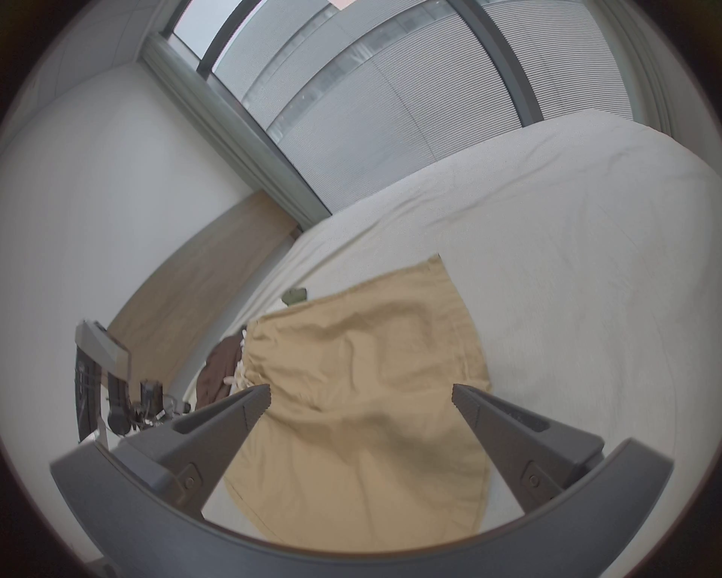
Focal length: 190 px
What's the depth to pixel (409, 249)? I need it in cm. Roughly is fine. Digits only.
40
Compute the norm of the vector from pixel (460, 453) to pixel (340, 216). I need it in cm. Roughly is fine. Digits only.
113
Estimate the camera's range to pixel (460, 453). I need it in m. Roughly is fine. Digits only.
0.11
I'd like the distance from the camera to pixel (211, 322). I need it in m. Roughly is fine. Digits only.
0.84
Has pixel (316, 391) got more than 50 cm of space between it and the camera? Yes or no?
no
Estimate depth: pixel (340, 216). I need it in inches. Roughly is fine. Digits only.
43
